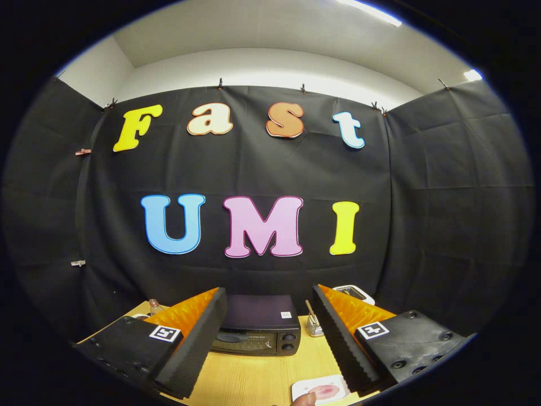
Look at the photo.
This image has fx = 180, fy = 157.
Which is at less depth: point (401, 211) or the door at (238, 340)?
the door at (238, 340)
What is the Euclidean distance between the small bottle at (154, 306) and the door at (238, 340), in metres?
about 0.325 m
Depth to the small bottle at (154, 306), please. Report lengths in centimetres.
about 43.9 cm
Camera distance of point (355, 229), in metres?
about 0.880 m
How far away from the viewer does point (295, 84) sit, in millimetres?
about 951 mm
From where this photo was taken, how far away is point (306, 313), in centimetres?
about 79.6 cm
